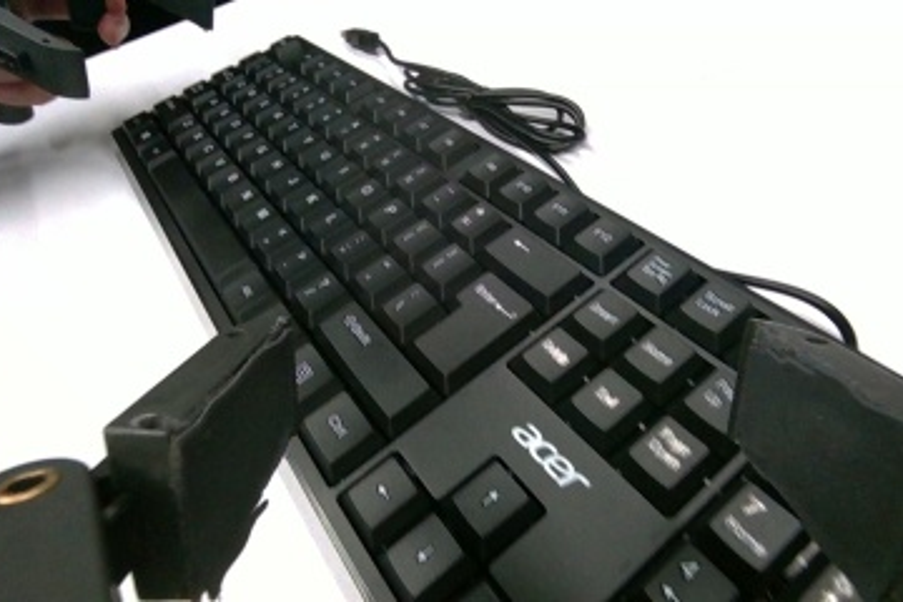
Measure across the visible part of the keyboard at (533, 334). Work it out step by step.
Actual size ≈ 12.9 cm
Edges: (293, 465), (683, 254)
Size in pixels = √((683 − 293)² + (465 − 254)²) = 443 px
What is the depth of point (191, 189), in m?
0.251
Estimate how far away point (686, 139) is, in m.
0.231
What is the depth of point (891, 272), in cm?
16.4
